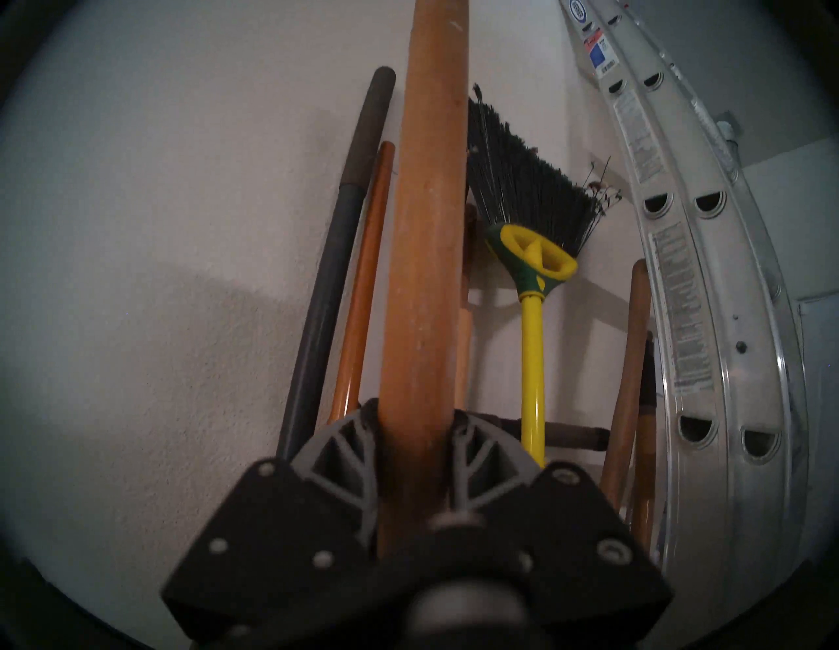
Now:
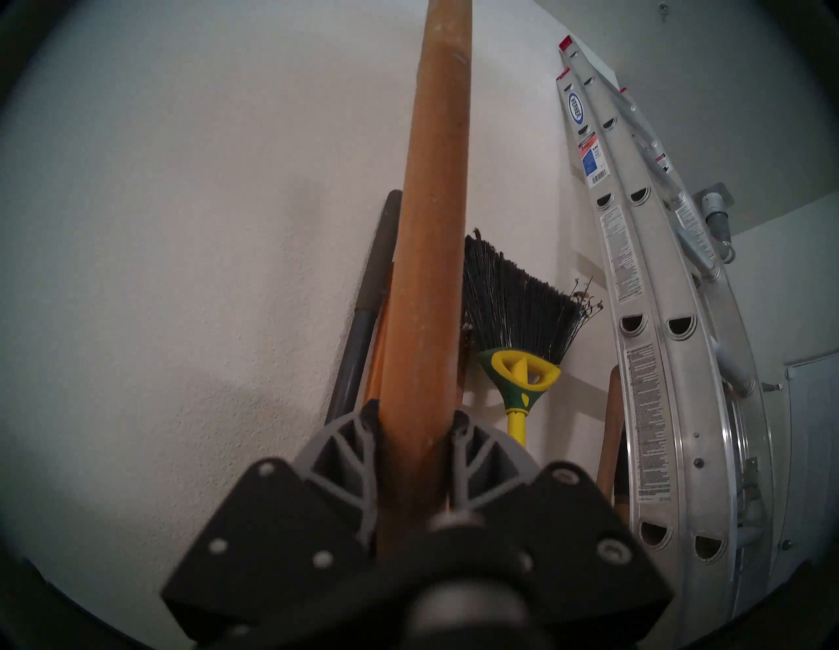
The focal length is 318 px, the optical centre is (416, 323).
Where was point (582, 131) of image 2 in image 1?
[587, 29]
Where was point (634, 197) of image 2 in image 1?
[647, 83]
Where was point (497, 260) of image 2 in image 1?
[502, 132]
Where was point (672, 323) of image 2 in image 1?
[699, 200]
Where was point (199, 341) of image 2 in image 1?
[165, 229]
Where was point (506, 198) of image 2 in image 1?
[510, 87]
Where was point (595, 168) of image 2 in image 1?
[604, 59]
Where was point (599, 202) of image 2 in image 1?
[611, 90]
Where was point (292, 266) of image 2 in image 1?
[266, 146]
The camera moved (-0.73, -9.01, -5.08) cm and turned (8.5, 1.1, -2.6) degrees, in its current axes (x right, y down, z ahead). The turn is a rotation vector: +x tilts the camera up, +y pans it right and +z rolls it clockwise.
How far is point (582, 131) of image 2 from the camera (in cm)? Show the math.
Match in image 1: (587, 29)
Lens distortion: too large to triangulate
Depth by eye ≈ 78.2 cm
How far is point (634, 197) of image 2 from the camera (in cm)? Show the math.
Match in image 1: (647, 83)
Lens distortion: too large to triangulate
Depth by eye ≈ 58.9 cm
